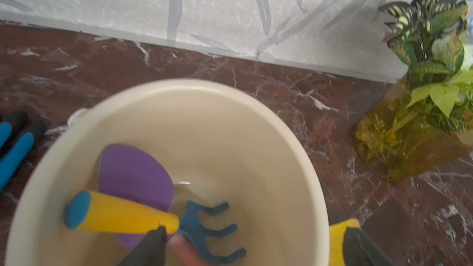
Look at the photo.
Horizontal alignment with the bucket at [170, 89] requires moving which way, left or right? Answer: left
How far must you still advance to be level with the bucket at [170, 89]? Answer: Close to 0.145 meters.
